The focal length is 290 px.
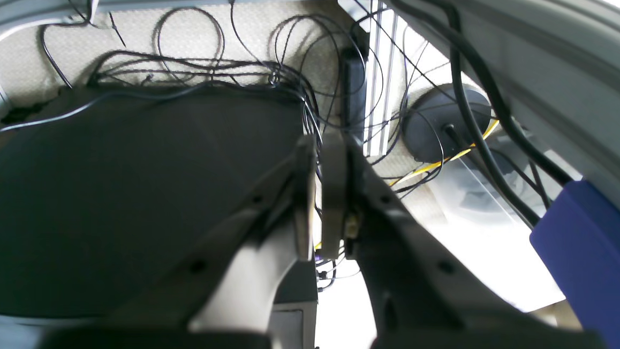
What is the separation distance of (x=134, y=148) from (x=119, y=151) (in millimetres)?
19

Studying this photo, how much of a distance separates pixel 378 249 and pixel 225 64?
598 millimetres

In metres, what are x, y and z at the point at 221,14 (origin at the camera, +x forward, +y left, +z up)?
(0.539, 0.161, 0.295)

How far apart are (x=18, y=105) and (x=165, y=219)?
559 millimetres

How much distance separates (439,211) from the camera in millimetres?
792

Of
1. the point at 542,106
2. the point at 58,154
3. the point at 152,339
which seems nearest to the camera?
the point at 152,339

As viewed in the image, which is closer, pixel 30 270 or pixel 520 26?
pixel 520 26

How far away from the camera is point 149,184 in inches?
14.85

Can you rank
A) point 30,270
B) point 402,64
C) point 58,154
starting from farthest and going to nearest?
point 402,64 → point 58,154 → point 30,270

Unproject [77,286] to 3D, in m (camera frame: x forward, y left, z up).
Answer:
(0.274, 0.211, -0.102)

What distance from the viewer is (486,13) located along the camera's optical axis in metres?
0.193

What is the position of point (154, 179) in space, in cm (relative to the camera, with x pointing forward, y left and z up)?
(38.6, 20.0, -0.6)

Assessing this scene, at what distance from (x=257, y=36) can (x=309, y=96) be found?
15.8cm

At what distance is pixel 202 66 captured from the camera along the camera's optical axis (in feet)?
1.938

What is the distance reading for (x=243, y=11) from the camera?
536 millimetres

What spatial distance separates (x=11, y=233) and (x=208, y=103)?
32.9 cm

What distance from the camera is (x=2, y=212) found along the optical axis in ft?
1.102

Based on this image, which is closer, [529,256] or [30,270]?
[30,270]

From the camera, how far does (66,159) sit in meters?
0.407

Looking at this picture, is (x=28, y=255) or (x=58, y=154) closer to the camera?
(x=28, y=255)

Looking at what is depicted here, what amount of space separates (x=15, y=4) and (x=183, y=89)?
10.29 inches

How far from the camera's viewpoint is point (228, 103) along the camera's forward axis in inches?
21.89

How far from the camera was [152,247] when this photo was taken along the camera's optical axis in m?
0.308
